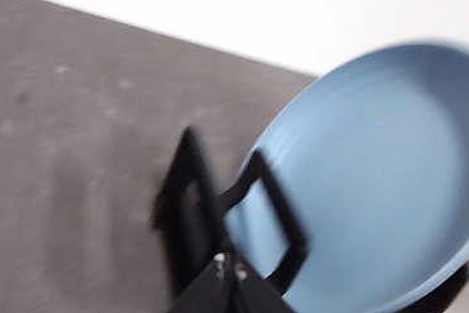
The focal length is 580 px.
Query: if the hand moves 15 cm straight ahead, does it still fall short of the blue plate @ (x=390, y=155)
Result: yes
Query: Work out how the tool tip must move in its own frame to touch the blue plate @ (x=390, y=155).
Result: 10.7 cm to the right, 6.4 cm down, 25.1 cm forward
